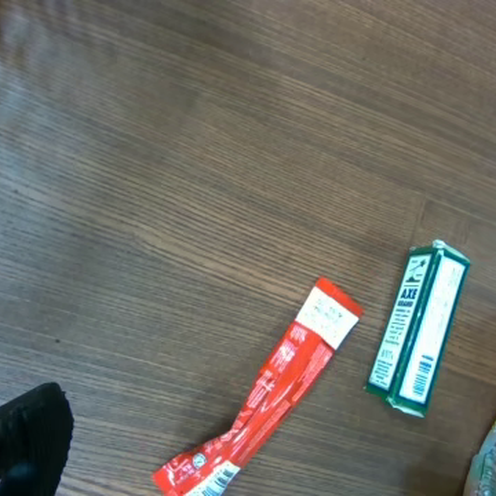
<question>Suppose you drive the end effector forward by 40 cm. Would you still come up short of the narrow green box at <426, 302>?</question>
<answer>no</answer>
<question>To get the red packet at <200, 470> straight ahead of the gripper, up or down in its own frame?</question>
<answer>For pointing at the red packet at <200, 470>, the required vertical shift in the end effector's frame is down.</answer>
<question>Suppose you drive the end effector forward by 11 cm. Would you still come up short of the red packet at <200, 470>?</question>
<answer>no</answer>
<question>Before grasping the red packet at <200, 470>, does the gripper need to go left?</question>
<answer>yes</answer>
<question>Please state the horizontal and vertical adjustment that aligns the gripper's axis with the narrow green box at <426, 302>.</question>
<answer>Go 8 cm to the right and 7 cm down.</answer>
